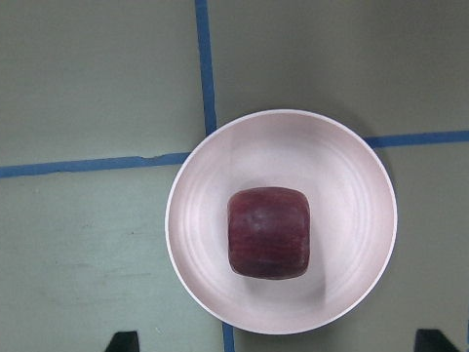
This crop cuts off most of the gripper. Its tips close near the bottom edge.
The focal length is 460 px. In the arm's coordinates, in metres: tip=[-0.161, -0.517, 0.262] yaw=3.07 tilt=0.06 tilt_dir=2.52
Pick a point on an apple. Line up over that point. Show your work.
Apple: pixel (268, 216)
Where the gripper would land: (252, 227)
Gap right in the picture ≈ 0.011 m
Gap up in the picture ≈ 0.008 m
Picture right, in the arm's axes = (cos(yaw), sin(yaw)) = (cos(3.07), sin(3.07)) = (-0.997, 0.072)
Picture up, in the arm's axes = (-sin(yaw), cos(yaw)) = (-0.072, -0.997)
Move = gap right × picture right + gap up × picture up = 0.011 × (-0.997, 0.072) + 0.008 × (-0.072, -0.997) = (-0.012, -0.007) m
Goal = tip + move = (-0.161, -0.517) + (-0.012, -0.007) = (-0.173, -0.524) m
Distance to move = √((-0.012)² + (-0.007)²) = 0.014 m
Lined up to begin with (within 0.02 m)? 0.014 < 0.02, so yes
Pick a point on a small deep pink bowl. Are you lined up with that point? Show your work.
Small deep pink bowl: pixel (298, 150)
Where the gripper would land: (252, 227)
Gap right in the picture ≈ 0.043 m
Gap up in the picture ≈ 0.051 m
Picture right, in the arm's axes = (cos(yaw), sin(yaw)) = (cos(3.07), sin(3.07)) = (-0.997, 0.072)
Picture up, in the arm's axes = (-sin(yaw), cos(yaw)) = (-0.072, -0.997)
Move = gap right × picture right + gap up × picture up = 0.043 × (-0.997, 0.072) + 0.051 × (-0.072, -0.997) = (-0.047, -0.048) m
Goal = tip + move = (-0.161, -0.517) + (-0.047, -0.048) = (-0.208, -0.565) m
Distance to move = √((-0.047)² + (-0.048)²) = 0.067 m
Lined up (within 0.02 m)? 0.067 ≥ 0.02, so no
